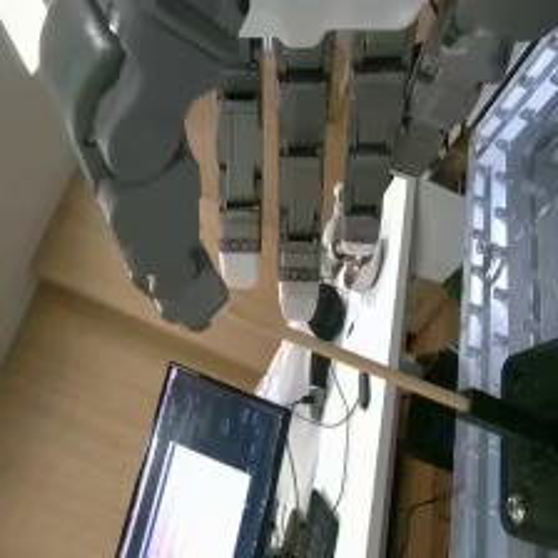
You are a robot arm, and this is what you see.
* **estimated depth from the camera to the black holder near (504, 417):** 0.16 metres
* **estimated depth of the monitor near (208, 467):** 0.82 metres
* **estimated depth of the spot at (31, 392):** 2.33 metres
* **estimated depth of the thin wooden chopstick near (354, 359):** 0.16 metres
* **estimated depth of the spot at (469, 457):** 0.22 metres
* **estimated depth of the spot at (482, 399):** 0.16 metres
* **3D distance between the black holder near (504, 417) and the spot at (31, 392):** 2.90 metres
